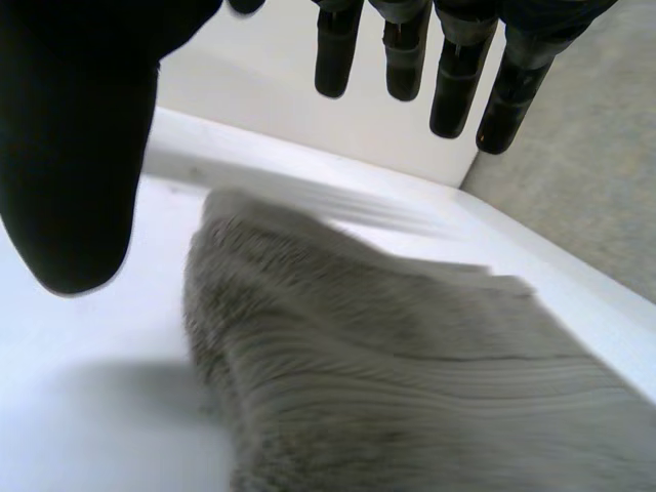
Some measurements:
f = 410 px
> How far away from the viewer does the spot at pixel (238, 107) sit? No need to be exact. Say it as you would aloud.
Fifty-seven centimetres
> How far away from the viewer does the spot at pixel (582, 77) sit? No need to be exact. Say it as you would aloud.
Sixty-four centimetres
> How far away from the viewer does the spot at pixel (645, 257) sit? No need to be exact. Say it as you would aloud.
Fifty-four centimetres
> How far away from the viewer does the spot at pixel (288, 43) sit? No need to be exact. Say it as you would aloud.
Fifty-five centimetres
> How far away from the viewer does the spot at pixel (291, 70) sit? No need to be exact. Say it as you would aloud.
Fifty-seven centimetres
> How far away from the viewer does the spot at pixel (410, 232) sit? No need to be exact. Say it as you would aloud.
Forty-three centimetres
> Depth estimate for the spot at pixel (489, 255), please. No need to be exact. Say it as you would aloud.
Forty-six centimetres
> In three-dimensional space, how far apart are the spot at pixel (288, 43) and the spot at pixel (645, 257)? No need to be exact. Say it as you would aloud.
Fifty-six centimetres
